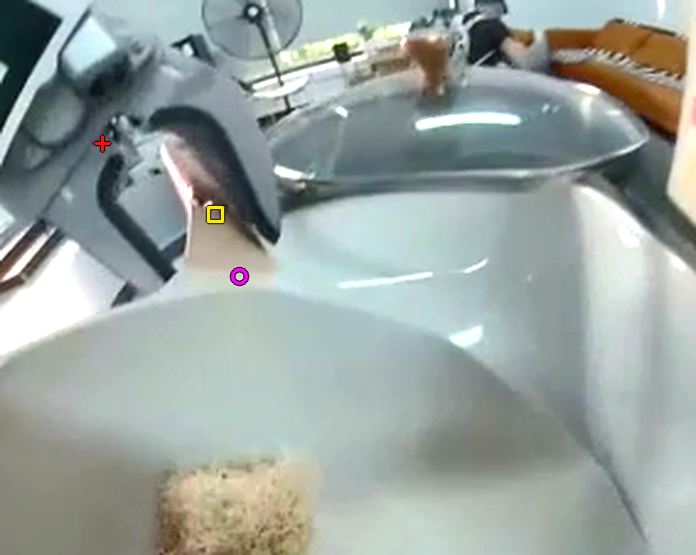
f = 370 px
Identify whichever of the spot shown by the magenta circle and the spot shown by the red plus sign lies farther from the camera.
the spot shown by the magenta circle
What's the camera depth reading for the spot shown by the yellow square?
about 20.5 centimetres
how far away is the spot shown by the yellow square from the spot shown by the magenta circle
about 4.0 centimetres
